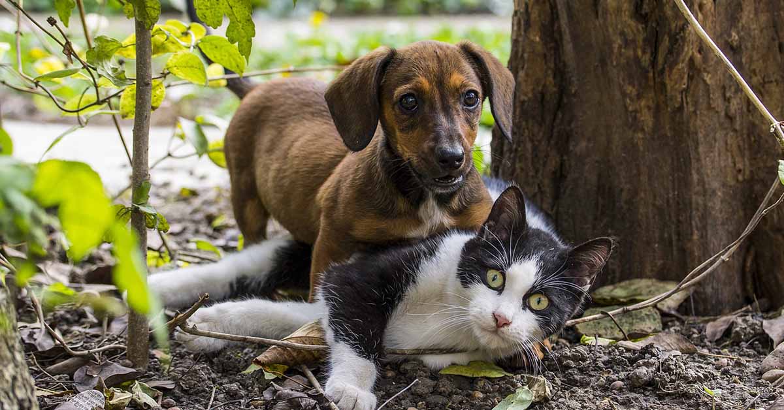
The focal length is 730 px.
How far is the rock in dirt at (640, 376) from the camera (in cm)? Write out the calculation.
Edge pixels: (628, 376), (653, 376)
Real size ≈ 9.2 cm
Size in the image = 653 - 628 = 25 px
Depth = focal length × real size / size in the image = 730 × 9.2 / 25 = 268.6 cm
